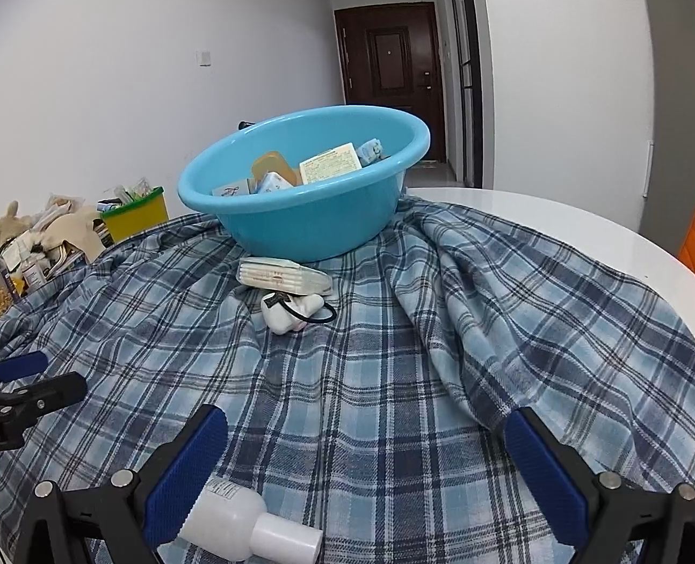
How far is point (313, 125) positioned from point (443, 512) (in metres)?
0.519

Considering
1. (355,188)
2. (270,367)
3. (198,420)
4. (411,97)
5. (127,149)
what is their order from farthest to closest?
(411,97), (127,149), (355,188), (270,367), (198,420)

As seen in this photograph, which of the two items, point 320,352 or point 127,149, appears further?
point 127,149

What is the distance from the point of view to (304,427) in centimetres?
18.9

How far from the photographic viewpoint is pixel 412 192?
0.576 metres

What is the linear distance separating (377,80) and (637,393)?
4286 mm

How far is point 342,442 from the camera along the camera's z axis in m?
0.170

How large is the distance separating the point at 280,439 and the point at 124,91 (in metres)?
1.198

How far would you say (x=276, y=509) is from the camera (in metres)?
0.142

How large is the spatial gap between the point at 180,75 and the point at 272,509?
1482mm

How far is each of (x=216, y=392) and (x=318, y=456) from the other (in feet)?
0.325

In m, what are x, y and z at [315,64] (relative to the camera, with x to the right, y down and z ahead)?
(-0.331, -2.092, 2.648)

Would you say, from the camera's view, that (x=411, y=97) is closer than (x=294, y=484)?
No

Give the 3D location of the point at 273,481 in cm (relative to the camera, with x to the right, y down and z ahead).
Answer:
(-4.3, 11.0, 15.6)

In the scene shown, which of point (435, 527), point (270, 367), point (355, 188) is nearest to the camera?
point (435, 527)

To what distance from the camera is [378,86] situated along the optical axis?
3.601 m

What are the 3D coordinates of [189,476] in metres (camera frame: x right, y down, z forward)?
(-0.044, 0.051, 0.070)

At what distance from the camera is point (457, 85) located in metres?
2.715

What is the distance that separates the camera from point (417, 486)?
0.146 metres

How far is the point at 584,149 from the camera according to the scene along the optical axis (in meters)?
1.247

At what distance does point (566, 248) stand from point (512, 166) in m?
1.375

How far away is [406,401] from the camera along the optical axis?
19.8cm

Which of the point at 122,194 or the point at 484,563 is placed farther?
the point at 122,194
